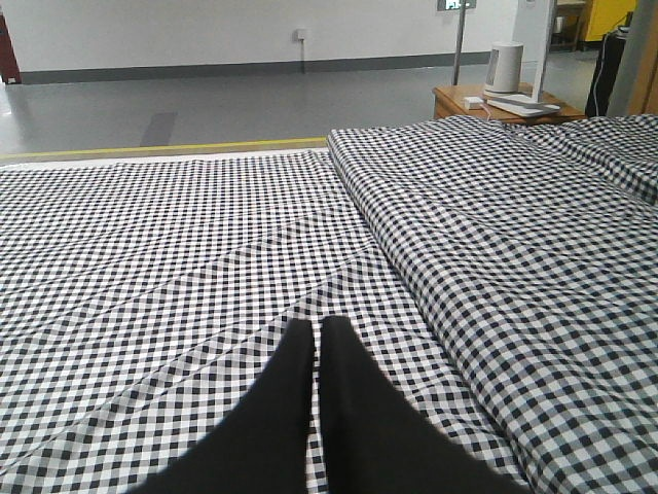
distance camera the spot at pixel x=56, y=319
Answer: About 83.3 cm
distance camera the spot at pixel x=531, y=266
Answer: About 79.0 cm
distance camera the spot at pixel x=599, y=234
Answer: About 85.4 cm
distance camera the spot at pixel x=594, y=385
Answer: About 57.3 cm
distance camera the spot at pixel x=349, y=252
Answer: About 100.0 cm
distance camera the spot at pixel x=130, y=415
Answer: About 65.4 cm
